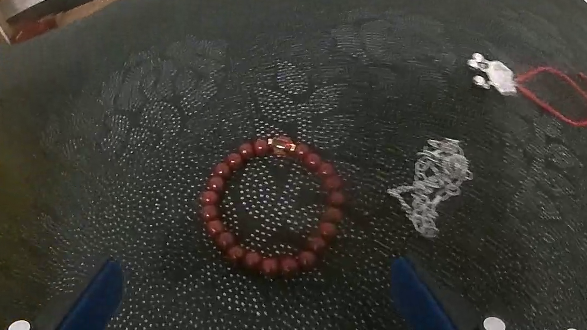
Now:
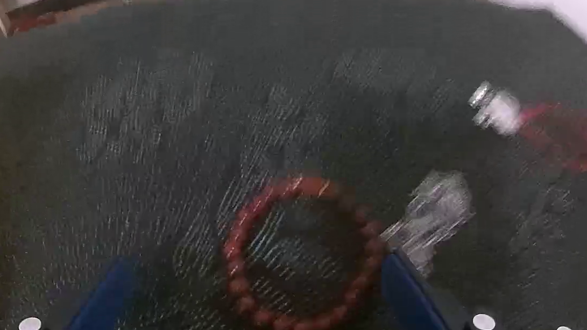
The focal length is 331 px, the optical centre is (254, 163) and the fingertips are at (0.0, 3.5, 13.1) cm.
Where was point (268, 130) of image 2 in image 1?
[281, 106]
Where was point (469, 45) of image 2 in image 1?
[466, 11]
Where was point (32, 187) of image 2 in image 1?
[61, 184]
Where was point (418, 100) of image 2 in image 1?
[418, 66]
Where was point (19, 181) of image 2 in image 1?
[47, 180]
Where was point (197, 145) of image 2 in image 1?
[216, 126]
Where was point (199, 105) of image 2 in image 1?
[214, 88]
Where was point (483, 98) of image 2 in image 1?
[482, 61]
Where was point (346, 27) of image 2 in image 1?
[346, 3]
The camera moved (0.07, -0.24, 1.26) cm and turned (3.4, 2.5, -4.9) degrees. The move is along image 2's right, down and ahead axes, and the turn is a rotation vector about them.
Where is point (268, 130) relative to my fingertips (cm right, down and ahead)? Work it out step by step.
In image 1: (281, 106)
Lens distortion: small
Corrected for the turn = (281, 106) rotated by (-3.4, -2.5, 4.9) degrees = (270, 128)
Parallax in x = 270 − 268 = 2 px, too small to triangulate
Estimated depth ≈ 16.9 cm
Right of the camera = (x − centre x) × depth ÷ focal length = (268 − 254) × 16.9 ÷ 331 = 0.7 cm
Down from the camera = (y − centre y) × depth ÷ focal length = (130 − 163) × 16.9 ÷ 331 = -1.7 cm
Offset = (right, down, depth) − fingertips = (0.7, -1.7, 16.9) − (0.0, 3.5, 13.1) = (0.7, -5.2, 3.8) cm
Between the fingers? no
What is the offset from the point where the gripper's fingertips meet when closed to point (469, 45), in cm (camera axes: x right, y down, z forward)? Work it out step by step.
In image 1: (466, 11)
Lens distortion: too large to triangulate
Estimated depth ≈ 21.9 cm
Right of the camera ≈ 17.9 cm
Down from the camera ≈ -9.8 cm
Offset = (right, down, depth) − fingertips = (17.9, -9.8, 21.9) − (0.0, 3.5, 13.1) = (17.9, -13.3, 8.8) cm
Between the fingers? no
